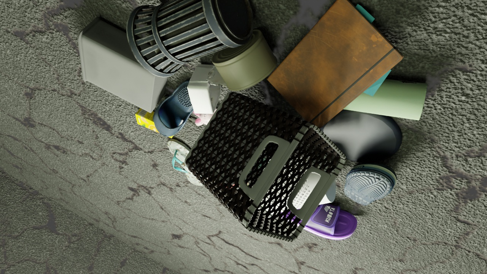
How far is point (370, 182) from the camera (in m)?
0.894
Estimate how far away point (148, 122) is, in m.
1.154
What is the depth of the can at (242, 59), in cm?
77.0
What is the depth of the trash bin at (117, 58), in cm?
98.0
